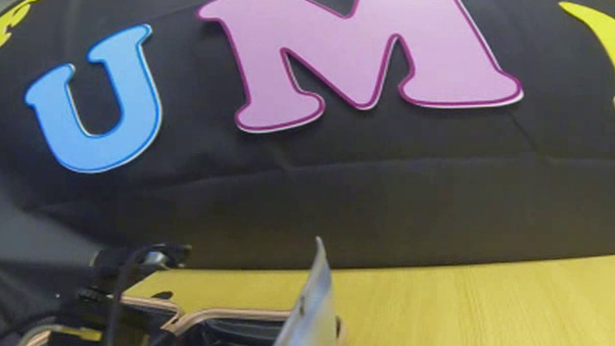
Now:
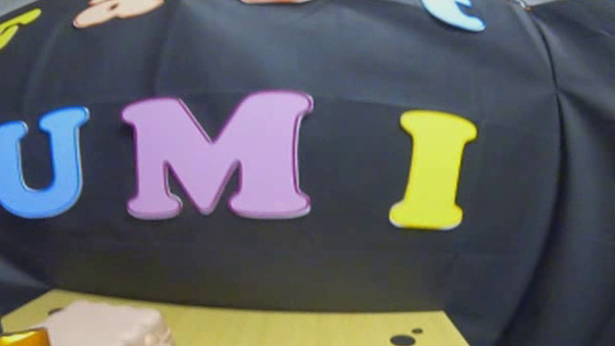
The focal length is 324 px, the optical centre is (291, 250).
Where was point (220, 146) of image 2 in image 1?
[360, 21]
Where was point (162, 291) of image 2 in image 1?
[309, 248]
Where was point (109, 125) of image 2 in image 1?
[183, 30]
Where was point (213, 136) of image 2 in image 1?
[344, 11]
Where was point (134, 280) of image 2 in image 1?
[263, 237]
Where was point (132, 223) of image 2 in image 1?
[249, 143]
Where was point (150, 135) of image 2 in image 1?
[249, 25]
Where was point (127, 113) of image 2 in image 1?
[205, 11]
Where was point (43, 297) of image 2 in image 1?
[147, 280]
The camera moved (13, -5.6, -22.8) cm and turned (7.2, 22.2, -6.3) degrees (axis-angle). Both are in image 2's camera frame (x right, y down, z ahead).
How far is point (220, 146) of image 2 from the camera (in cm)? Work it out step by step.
In image 1: (360, 21)
Lens distortion: too large to triangulate
Estimated depth ≈ 56.2 cm
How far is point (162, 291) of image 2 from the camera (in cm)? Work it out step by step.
In image 1: (309, 248)
Lens distortion: too large to triangulate
Estimated depth ≈ 71.1 cm
